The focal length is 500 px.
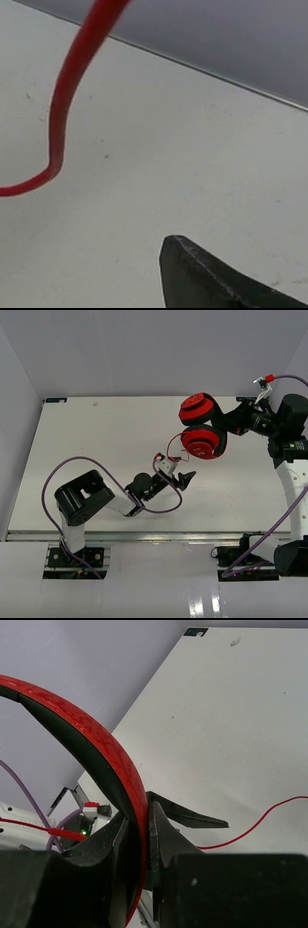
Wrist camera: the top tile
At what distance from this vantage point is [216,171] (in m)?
0.430

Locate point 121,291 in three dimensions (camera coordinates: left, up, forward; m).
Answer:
(0.020, -0.087, 0.312)

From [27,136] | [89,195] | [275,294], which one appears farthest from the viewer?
[27,136]

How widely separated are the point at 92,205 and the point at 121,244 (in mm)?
42

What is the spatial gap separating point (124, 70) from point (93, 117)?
0.097 metres

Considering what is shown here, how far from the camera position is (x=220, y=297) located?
0.321 feet

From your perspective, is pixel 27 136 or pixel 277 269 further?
pixel 27 136

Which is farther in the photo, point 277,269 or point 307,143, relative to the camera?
point 307,143

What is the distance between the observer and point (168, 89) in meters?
0.522

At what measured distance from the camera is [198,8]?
0.609m

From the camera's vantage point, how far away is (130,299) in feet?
1.014

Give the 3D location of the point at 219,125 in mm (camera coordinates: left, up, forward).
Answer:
(-58, 26, 485)

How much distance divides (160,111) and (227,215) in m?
0.139

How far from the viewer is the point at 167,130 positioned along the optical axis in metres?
0.465

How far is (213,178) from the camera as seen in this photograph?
1.382ft

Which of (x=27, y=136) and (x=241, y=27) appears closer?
(x=27, y=136)

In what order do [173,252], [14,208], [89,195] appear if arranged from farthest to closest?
[89,195]
[14,208]
[173,252]

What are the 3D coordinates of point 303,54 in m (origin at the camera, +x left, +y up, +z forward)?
(-0.155, 0.105, 0.579)

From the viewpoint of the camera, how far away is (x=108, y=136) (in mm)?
440

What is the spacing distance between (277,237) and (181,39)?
326 millimetres

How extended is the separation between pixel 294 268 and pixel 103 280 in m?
0.133

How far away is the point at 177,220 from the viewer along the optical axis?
374mm

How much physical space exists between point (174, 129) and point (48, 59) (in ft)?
0.541
